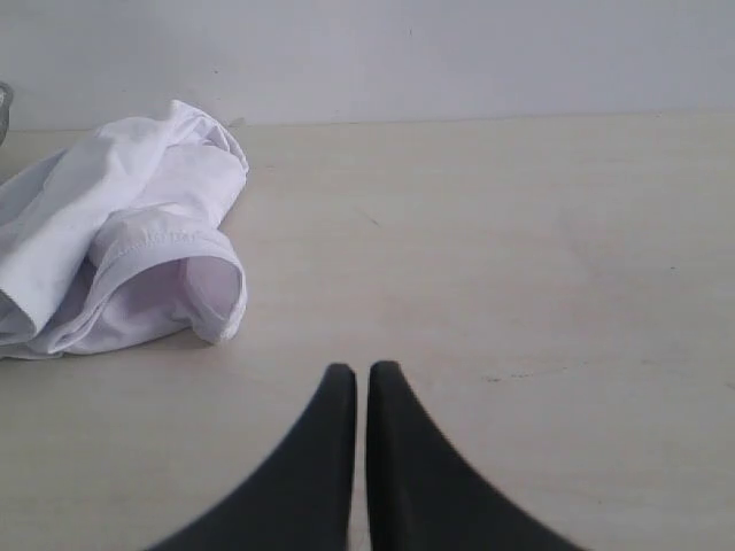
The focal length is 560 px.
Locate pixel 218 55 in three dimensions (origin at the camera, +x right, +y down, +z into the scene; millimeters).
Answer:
(-163, -218, 632)

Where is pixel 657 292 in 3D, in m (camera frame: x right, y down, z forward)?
(0.200, 0.027, 0.392)

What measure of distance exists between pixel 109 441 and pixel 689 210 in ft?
1.50

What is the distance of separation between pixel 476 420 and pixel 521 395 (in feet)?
0.11

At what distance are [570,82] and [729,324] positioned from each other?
0.34m

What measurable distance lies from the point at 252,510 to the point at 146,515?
0.840 ft

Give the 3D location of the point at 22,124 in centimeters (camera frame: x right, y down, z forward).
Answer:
(-42.7, -15.9, 71.1)

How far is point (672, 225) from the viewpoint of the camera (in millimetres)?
454

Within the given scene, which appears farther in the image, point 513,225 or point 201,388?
point 513,225

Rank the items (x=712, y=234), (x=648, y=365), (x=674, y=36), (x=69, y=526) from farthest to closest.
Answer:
1. (x=674, y=36)
2. (x=712, y=234)
3. (x=648, y=365)
4. (x=69, y=526)

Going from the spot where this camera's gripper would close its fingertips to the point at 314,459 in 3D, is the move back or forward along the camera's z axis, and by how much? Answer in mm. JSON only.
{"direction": "back", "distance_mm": 41}

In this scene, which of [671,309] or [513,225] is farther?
[513,225]

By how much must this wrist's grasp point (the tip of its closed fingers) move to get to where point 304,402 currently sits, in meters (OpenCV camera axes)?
(-0.035, 0.056, 0.213)

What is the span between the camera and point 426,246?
17.82 inches

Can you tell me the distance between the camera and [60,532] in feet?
0.91

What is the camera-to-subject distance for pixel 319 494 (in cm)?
7.1

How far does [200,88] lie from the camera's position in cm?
65.9

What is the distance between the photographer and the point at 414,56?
2.001 feet

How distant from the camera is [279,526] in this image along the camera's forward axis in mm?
63

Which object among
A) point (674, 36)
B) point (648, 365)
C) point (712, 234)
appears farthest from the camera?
point (674, 36)

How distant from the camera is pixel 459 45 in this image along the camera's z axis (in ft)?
1.96

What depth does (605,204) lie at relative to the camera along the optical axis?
19.11 inches

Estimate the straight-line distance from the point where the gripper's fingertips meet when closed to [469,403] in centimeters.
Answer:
22.1

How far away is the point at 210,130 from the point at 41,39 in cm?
26.4

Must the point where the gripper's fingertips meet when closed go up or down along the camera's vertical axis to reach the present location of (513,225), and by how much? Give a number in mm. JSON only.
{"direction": "up", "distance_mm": 54}

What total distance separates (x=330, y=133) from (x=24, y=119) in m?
0.39

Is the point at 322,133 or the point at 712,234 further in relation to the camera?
the point at 322,133
